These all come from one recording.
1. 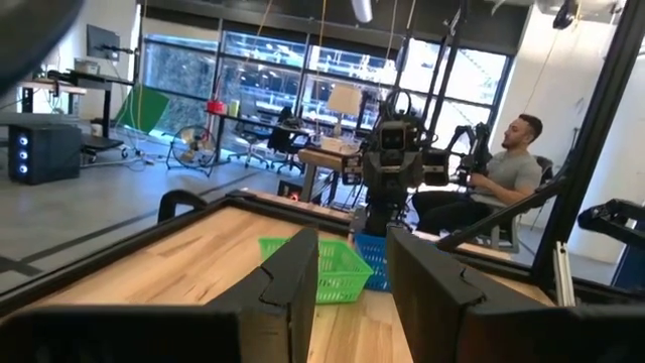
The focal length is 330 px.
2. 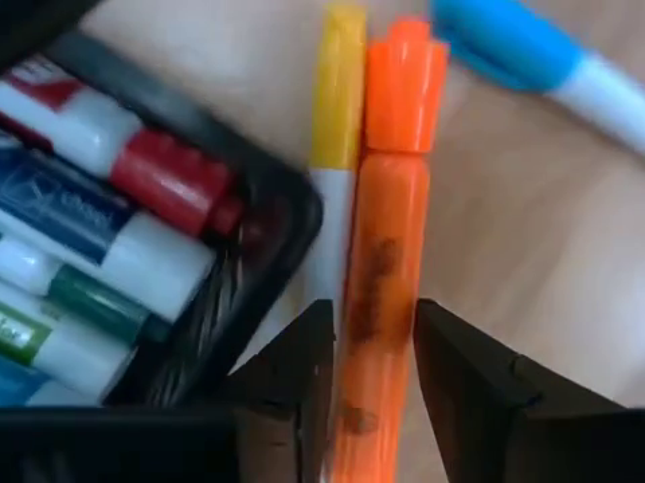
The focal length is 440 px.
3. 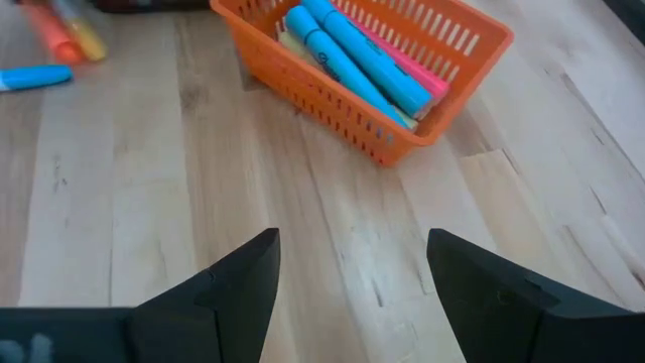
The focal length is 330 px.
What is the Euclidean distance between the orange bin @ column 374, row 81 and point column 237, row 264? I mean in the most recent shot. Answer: My estimate is 0.17 m.
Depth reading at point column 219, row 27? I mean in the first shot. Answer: The camera is 4.66 m from point column 219, row 27.
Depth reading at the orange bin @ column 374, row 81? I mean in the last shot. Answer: About 0.21 m.
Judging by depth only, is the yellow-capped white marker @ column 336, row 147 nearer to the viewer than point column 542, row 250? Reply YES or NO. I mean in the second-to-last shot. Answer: YES.
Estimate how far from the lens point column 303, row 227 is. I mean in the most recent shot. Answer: Roughly 0.19 m from the viewpoint.
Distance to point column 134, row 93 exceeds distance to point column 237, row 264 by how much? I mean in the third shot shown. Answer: It's 0.15 m deeper.
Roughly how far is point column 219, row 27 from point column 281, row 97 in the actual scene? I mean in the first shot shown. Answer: Looks like 1.36 m.
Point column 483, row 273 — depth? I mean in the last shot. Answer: It's about 0.07 m away.
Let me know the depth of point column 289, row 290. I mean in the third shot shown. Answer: Estimated at 0.18 m.
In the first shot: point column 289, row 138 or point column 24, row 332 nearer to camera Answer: That would be point column 24, row 332.
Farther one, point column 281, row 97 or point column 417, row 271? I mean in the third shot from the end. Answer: Point column 281, row 97.
